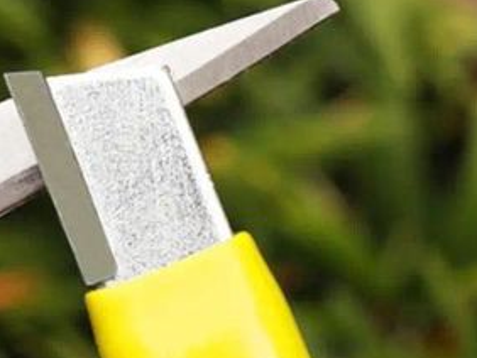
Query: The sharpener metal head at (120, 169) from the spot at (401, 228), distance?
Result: 128mm
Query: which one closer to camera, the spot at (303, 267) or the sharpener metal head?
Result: the sharpener metal head
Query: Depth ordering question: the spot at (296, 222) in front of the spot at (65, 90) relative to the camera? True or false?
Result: false
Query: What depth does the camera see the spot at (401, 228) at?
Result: 341mm
